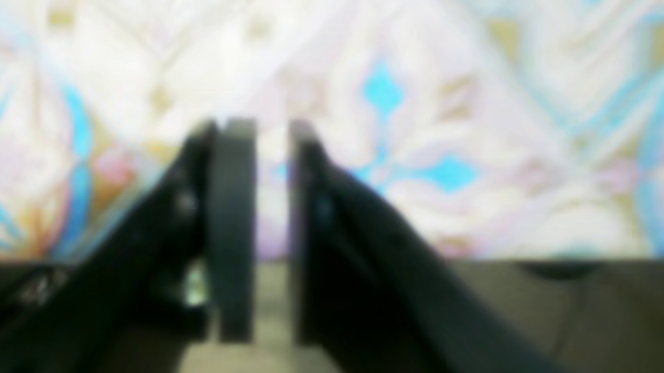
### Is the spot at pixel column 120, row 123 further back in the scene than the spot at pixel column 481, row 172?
No.

